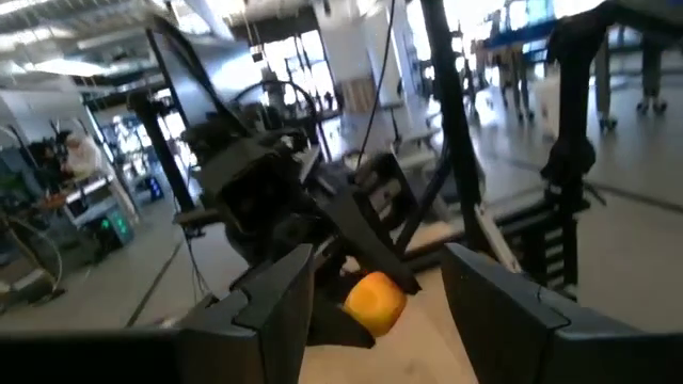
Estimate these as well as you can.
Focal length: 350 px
<question>Depth reading at the surface at (x=608, y=127)? Tell me briefly.</question>
<answer>The surface at (x=608, y=127) lies at roughly 11.8 feet from the camera.</answer>
<question>Estimate depth: the surface at (x=614, y=234). Tell me briefly.</question>
<answer>The range from the camera to the surface at (x=614, y=234) is 6.7 feet.</answer>
<question>please estimate depth for the surface at (x=252, y=171)
Tell me briefly.</question>
<answer>Measured from the camera, the surface at (x=252, y=171) is 0.7 feet away.</answer>
<question>I need the actual distance from the surface at (x=361, y=46) to the surface at (x=252, y=171), not the on-screen one. Tell me briefly.</question>
<answer>The 3D distance between the surface at (x=361, y=46) and the surface at (x=252, y=171) comes to 17.3 feet.</answer>
